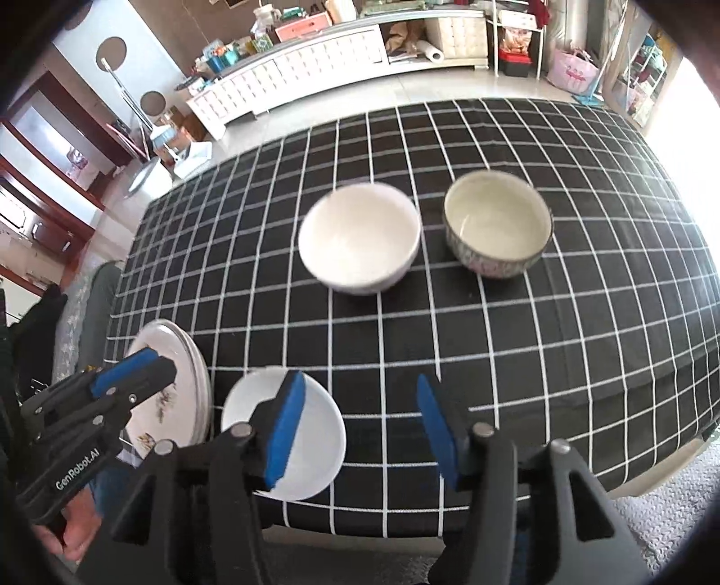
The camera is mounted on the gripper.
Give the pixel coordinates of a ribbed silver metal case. Not in frame.
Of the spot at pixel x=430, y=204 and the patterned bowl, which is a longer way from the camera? The spot at pixel x=430, y=204.
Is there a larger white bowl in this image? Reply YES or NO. YES.
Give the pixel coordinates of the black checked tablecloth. x=585, y=315
